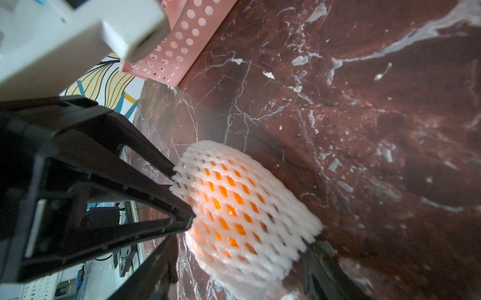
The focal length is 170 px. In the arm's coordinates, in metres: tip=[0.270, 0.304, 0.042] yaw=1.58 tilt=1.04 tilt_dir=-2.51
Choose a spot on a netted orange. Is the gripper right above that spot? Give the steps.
Netted orange: pixel (234, 208)
Where the gripper would land: (237, 244)
Gap right in the picture ≈ 0.002 m
Gap up in the picture ≈ 0.018 m
Picture right, in the arm's axes = (cos(yaw), sin(yaw)) = (cos(1.58), sin(1.58)) = (-0.009, 1.000)
Picture up, in the arm's axes = (-sin(yaw), cos(yaw)) = (-1.000, -0.009)
Move = gap right * picture right + gap up * picture up = 0.002 * (-0.009, 1.000) + 0.018 * (-1.000, -0.009) = (-0.018, 0.002) m
Target = tip + move = (0.270, 0.304) + (-0.018, 0.002) = (0.252, 0.306) m
Distance to move = sqrt((-0.018)^2 + 0.002^2) = 0.018 m
Lined up (within 0.02 m)? 0.018 < 0.02, so yes
